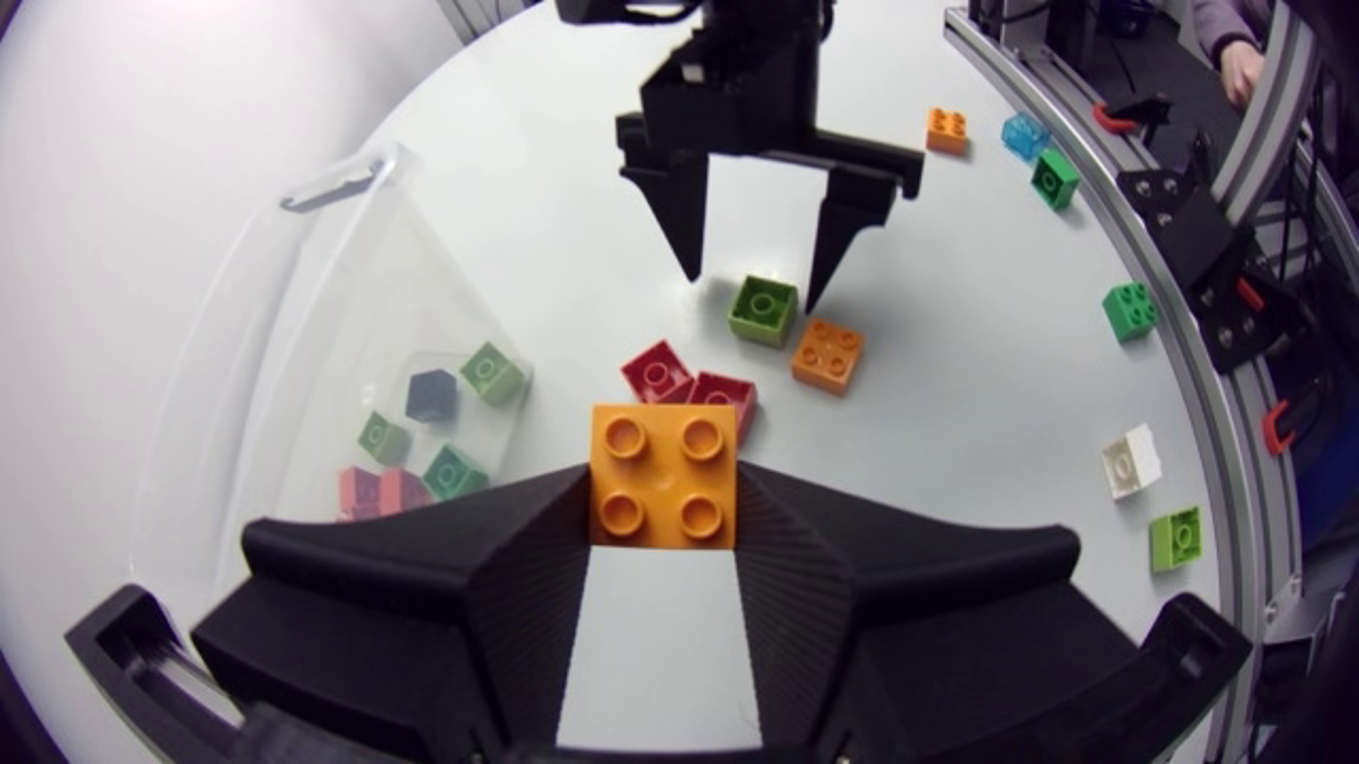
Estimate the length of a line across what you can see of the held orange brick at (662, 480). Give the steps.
Real size ~ 3.0 cm
Edges: (662, 404), (662, 548)
Size in pixels = 548 - 404 = 144 px
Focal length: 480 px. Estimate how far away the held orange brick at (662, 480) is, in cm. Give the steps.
Distance = focal length * real size / size in pixels = 480 * 3.0 / 144 = 10.0 cm
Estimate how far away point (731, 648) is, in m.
0.20
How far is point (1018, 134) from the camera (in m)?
0.27
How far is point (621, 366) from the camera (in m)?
0.30
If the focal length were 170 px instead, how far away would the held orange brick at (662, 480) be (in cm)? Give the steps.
Distance = focal length * real size / size in pixels = 170 * 3.0 / 144 = 3.5 cm
